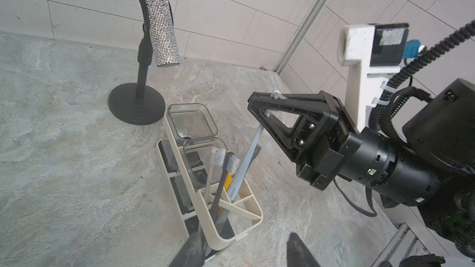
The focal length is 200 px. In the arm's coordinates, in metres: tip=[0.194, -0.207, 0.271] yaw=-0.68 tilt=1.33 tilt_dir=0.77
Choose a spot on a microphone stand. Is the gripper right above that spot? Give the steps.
Microphone stand: at (137, 104)
Where the gripper would land: below the picture
Error right in the picture ≈ -0.139 m
Error up in the picture ≈ 0.310 m
Picture right, in the arm's axes = (cos(yaw), sin(yaw)) = (cos(-0.68), sin(-0.68)) = (0.778, -0.629)
Picture up, in the arm's axes = (-sin(yaw), cos(yaw)) = (0.629, 0.778)
Move = error right × picture right + error up × picture up = -0.139 × (0.778, -0.629) + 0.310 × (0.629, 0.778) = (0.087, 0.329) m
Goal = tip + move = (0.194, -0.207) + (0.087, 0.329) = (0.281, 0.122) m
Length of the move = √(0.087² + 0.329²) = 0.340 m
Lined up (within 0.02 m)? 0.340 ≥ 0.02, so no
